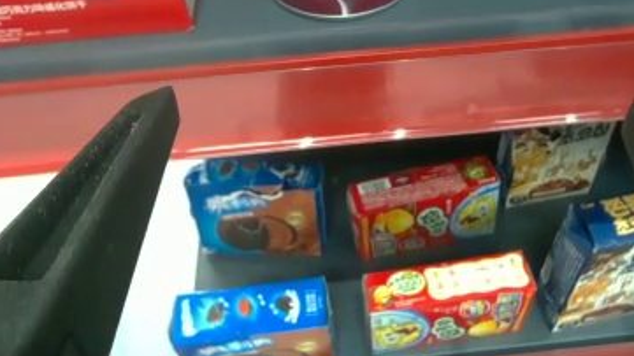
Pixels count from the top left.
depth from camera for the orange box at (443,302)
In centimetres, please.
46.7 cm

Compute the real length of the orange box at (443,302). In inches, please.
5.4 in

